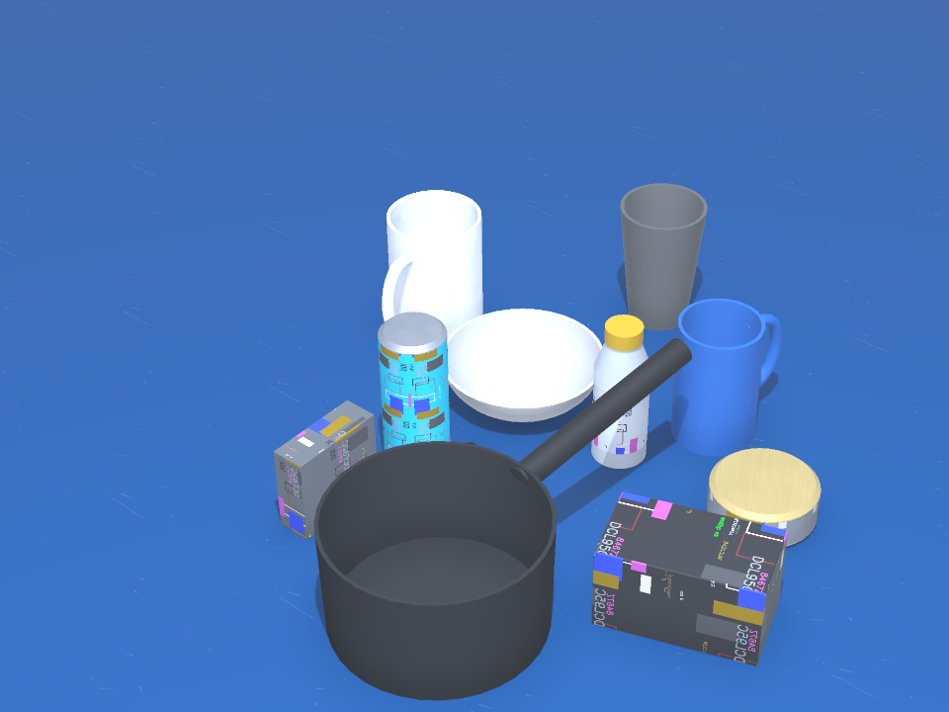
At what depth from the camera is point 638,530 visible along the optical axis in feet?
4.202

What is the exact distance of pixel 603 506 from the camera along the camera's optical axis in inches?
55.44

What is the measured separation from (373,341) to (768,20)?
2.440ft

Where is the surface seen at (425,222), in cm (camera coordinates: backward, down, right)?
(-158.4, -11.7, -4.3)

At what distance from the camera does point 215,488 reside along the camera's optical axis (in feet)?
4.698

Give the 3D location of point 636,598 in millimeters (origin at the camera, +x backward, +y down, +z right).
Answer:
(-1276, 172, 115)

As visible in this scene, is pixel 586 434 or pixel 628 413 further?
pixel 628 413

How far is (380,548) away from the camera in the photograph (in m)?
1.365

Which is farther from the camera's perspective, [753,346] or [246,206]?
[246,206]

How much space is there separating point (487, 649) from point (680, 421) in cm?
31.1

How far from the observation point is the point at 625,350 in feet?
4.531

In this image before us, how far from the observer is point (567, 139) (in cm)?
185.7

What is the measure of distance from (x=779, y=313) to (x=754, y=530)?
0.375 meters

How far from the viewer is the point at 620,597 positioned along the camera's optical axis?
1281 millimetres

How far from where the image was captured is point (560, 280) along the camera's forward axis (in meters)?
1.656

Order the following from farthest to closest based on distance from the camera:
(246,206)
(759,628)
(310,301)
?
(246,206), (310,301), (759,628)

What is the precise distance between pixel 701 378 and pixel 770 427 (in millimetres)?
105
